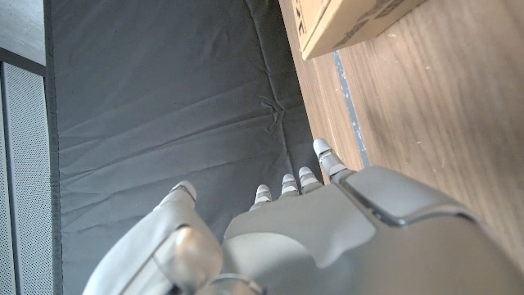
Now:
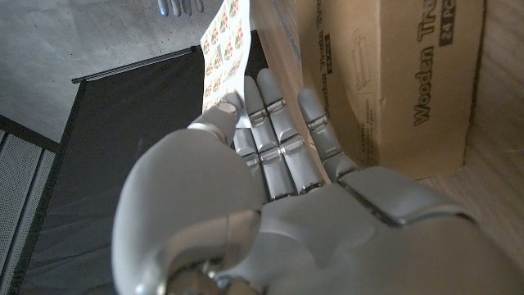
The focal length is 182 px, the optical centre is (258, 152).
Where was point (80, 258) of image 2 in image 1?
[99, 171]
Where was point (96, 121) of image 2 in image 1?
[74, 38]
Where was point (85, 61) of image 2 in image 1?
out of view
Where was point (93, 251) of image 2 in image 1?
[108, 166]
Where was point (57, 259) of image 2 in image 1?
[81, 172]
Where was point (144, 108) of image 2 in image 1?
[120, 16]
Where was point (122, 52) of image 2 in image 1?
out of view
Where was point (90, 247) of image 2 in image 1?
[105, 162]
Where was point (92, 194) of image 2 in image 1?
[93, 116]
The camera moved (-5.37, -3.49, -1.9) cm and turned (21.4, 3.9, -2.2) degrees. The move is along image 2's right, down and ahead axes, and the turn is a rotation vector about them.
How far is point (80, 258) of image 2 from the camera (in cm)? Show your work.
Match in image 1: (99, 171)
Lens distortion: small, but non-square pixels can throw off triangulation
Estimated depth: about 50.8 cm
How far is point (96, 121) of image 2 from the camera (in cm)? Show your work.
Match in image 1: (74, 38)
Lens distortion: small, but non-square pixels can throw off triangulation
Estimated depth: about 74.5 cm
